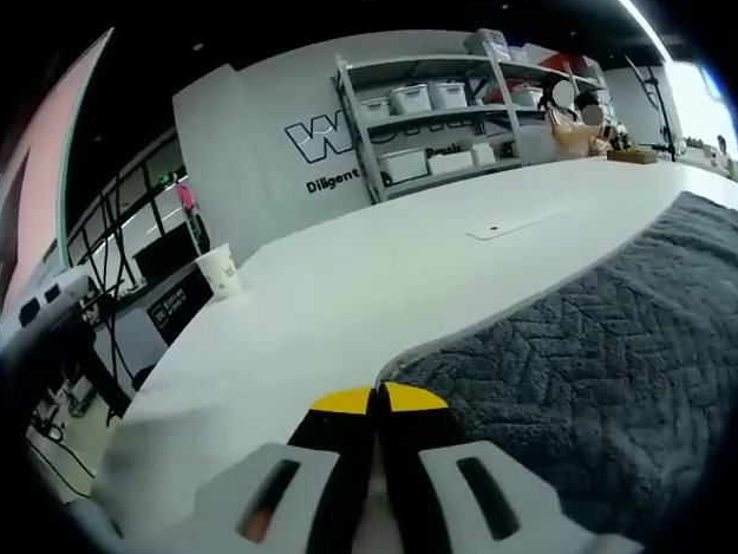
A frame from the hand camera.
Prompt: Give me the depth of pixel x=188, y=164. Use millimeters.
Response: 1846 millimeters from the camera.

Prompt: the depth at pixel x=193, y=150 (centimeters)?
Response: That's 182.3 centimeters.

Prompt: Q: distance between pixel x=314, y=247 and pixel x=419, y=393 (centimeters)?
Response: The distance is about 44.9 centimeters.

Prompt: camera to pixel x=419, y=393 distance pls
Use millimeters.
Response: It's 95 millimeters away.

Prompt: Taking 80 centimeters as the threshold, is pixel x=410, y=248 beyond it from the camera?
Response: No.

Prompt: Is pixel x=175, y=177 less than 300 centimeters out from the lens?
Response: Yes.

